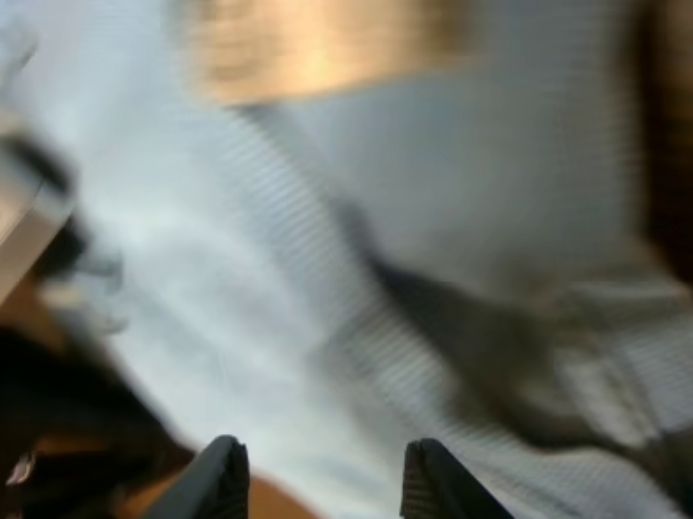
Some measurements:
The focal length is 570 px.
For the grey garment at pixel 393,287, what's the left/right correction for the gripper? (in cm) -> Right 1.6 cm.
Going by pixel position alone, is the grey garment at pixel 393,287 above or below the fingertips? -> Above.
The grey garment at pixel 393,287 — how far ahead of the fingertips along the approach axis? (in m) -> Roughly 0.044 m.
